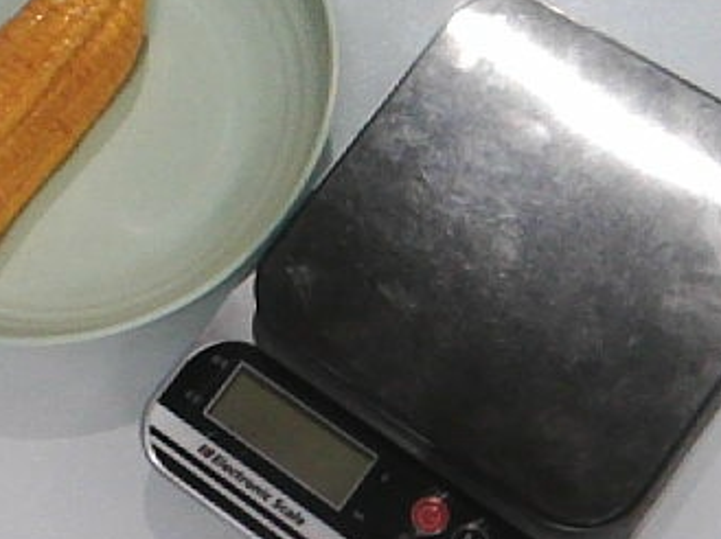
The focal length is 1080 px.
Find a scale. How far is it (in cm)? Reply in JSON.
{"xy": [470, 360], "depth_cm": 32.3}
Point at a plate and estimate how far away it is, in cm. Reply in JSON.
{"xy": [207, 147], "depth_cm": 38.4}
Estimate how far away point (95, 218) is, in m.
0.38
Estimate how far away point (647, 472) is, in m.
0.31
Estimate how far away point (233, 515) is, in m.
0.33
